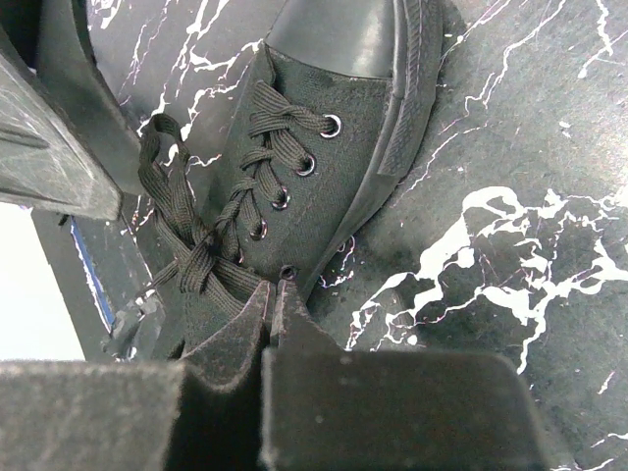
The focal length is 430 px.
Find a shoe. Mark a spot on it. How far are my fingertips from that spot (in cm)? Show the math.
Where the fingertips would meet: pixel (276, 290), depth ~ 14.9 cm
Shoe: pixel (311, 167), depth ~ 16.1 cm
Ahead = object depth - fingertip depth = 16.1 - 14.9 = 1.2 cm
Right of the fingertips ~ 1.3 cm
Down from the fingertips ~ -4.5 cm
Total distance = sqrt(ahead**2 + right**2 + down**2) = sqrt(1.2**2 + 1.3**2 + (-4.5)**2) = 4.8 cm
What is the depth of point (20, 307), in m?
0.452
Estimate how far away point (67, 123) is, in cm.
15.7
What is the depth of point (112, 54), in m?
0.328
